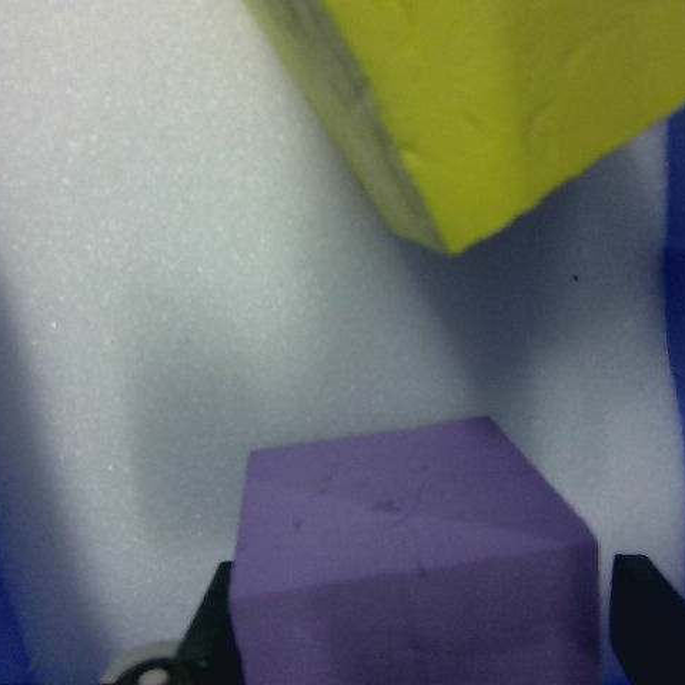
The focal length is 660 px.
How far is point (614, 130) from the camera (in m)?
0.091
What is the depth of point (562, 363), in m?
0.164
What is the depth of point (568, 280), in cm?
16.0
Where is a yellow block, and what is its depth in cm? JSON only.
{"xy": [530, 100], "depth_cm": 8.9}
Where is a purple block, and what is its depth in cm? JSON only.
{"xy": [410, 550], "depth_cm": 10.9}
